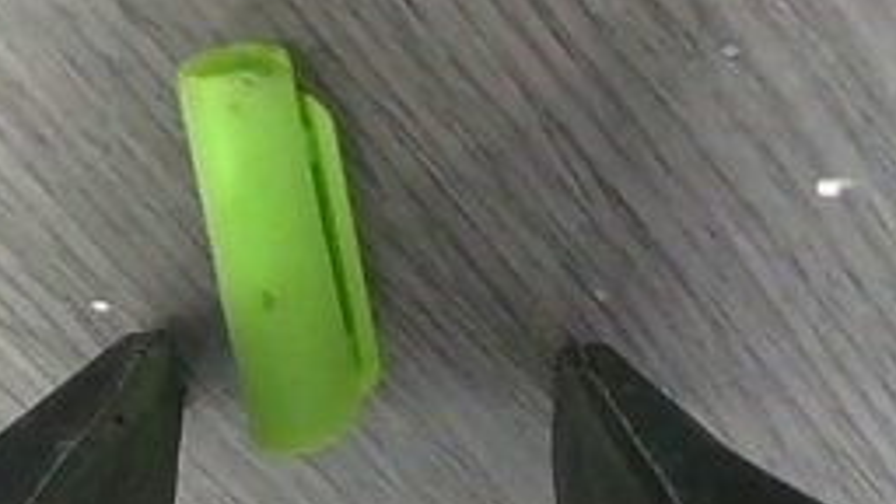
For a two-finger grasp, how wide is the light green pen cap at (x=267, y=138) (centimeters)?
around 1.5cm
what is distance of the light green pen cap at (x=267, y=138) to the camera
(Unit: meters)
around 0.131m
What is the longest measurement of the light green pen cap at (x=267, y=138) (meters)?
around 0.042m
